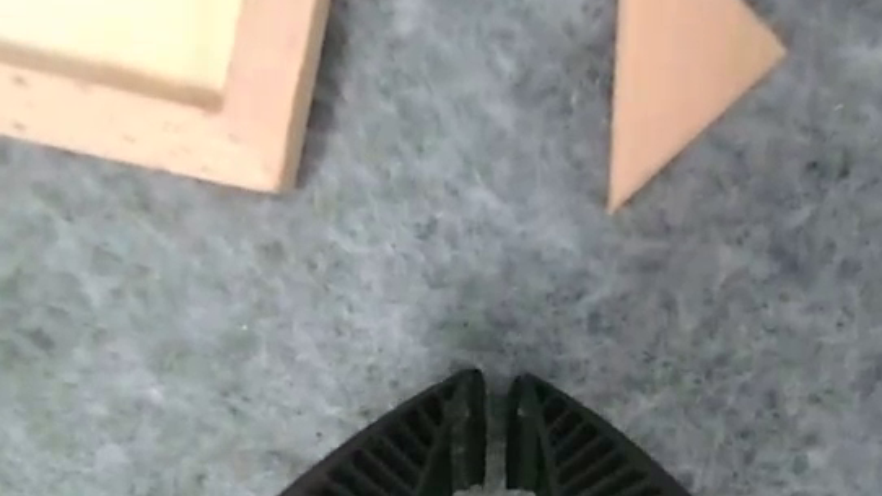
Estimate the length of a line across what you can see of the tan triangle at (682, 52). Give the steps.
Actual size ≈ 2.4 cm
Edge pixels: (616, 49), (782, 57)
Size in the image = sqrt((782 - 616)^2 + (57 - 49)^2) = 166 px
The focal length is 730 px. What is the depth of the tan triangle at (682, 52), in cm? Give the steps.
Depth = focal length * actual size / size in the image = 730 * 2.4 / 166 = 10.6 cm
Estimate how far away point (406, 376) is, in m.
0.121
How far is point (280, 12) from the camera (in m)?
0.102
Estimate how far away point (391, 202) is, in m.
0.117
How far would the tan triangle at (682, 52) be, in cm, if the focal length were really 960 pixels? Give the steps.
Depth = focal length * actual size / size in the image = 960 * 2.4 / 166 = 13.9 cm
